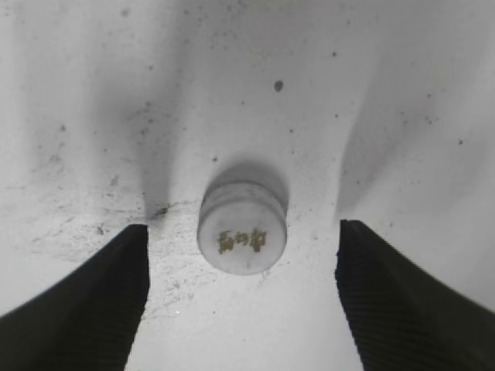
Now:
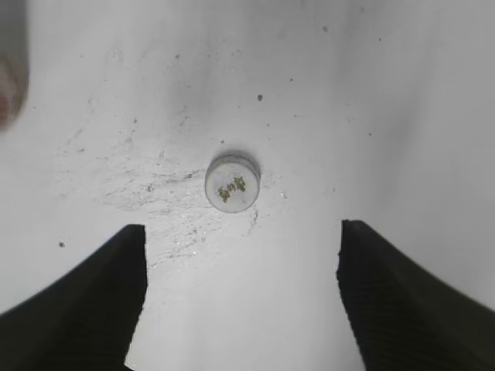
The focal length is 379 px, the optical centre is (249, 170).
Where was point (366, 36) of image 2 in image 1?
out of view
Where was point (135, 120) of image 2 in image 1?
[63, 128]
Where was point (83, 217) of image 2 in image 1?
[3, 271]
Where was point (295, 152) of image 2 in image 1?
[334, 173]
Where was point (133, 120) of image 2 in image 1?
[59, 128]
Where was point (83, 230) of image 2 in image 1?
[7, 288]
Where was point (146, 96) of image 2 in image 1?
[76, 85]
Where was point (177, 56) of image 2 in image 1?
[125, 12]
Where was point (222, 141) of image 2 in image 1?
[216, 158]
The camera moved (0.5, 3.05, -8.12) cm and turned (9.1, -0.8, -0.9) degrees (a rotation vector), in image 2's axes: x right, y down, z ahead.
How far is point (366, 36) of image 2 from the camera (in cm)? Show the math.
Match in image 1: out of view, so can't triangulate
Estimated depth ≈ 18.5 cm
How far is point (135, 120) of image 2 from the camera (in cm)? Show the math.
Match in image 1: (63, 128)
Lens distortion: small
Without the rotation = (63, 128) rotated by (-9.1, 0.8, 0.9) degrees = (71, 186)
Shift in y = 186 - 120 = 66 px
Pixels from centre = 186 - 170 = 16 px
Depth = (focal length · move down - pixels from centre · move ahead) / shift = (379 · 3.05 - 16 · (-8.12)) / 66 = (1155.95 - (-129.92)) / 66 = 1285.87 / 66 = 19.5 cm
